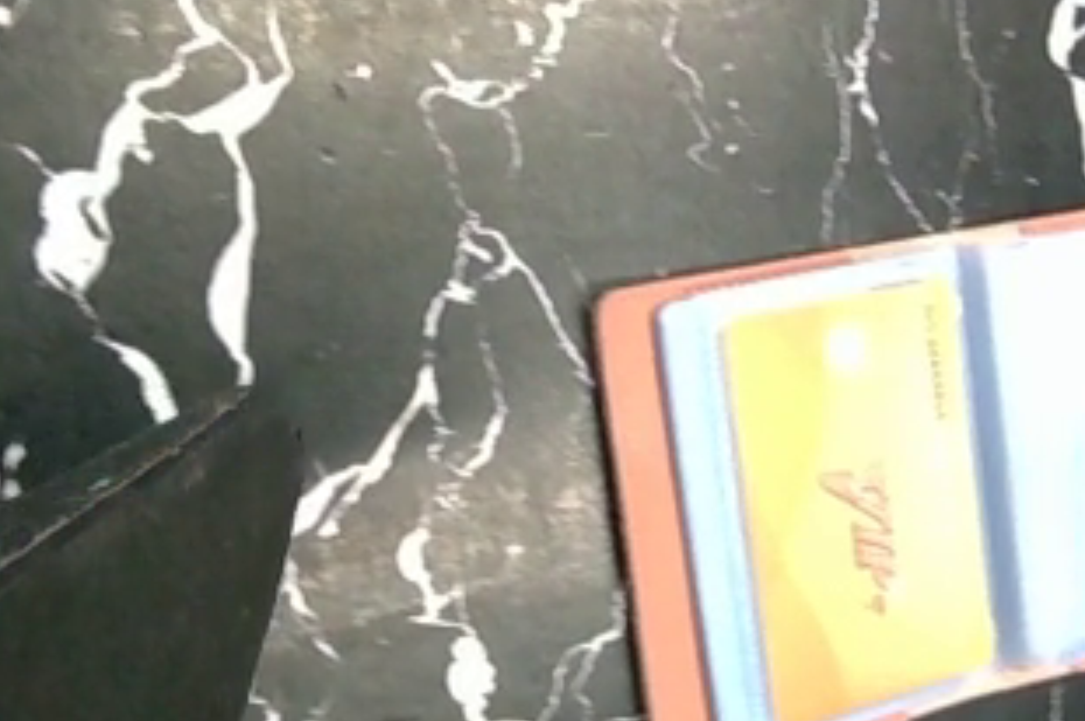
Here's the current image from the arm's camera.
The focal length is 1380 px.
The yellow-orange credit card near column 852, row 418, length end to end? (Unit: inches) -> 3.3
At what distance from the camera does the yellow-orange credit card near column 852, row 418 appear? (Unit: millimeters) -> 284
